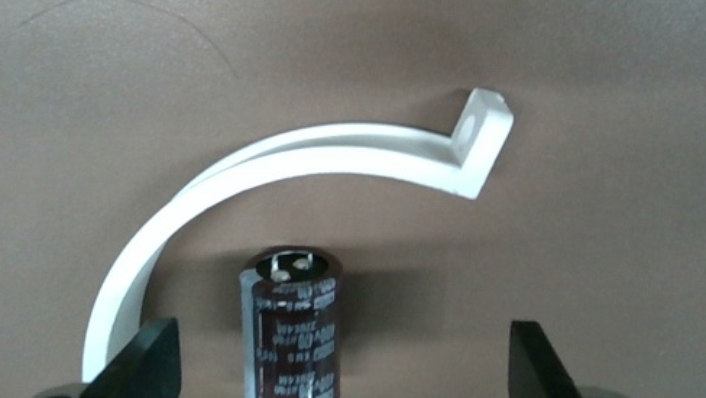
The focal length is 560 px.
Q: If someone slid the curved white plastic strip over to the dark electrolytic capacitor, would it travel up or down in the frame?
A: down
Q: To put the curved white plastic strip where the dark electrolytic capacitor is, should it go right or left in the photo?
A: left
